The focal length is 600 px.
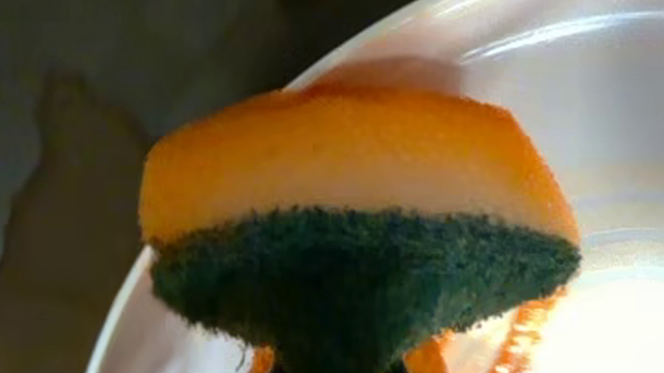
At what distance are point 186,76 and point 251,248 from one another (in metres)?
0.04

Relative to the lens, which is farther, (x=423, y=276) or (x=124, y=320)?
(x=124, y=320)

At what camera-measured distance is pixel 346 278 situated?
72mm

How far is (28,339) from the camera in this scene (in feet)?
0.36

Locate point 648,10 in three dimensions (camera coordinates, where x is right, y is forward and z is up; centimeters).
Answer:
(5.2, 9.5, 2.9)

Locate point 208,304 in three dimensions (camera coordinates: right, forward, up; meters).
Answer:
(-0.015, 0.074, -0.014)

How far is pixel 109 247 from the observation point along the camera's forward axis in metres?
0.11

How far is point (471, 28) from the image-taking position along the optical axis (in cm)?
9.3

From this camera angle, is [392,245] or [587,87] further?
[587,87]

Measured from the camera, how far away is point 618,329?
113 mm

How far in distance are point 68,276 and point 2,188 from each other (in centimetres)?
1.9

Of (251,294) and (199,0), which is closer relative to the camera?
(251,294)

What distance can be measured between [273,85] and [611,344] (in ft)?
0.26

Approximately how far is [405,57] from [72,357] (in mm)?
80

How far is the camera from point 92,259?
10.6 cm

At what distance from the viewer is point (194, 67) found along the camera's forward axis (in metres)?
0.10

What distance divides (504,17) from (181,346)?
78mm

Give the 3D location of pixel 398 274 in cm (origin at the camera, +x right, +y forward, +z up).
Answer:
(0.8, 7.3, -1.1)

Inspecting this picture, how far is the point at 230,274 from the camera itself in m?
0.07

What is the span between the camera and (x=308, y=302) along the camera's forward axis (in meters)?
0.07
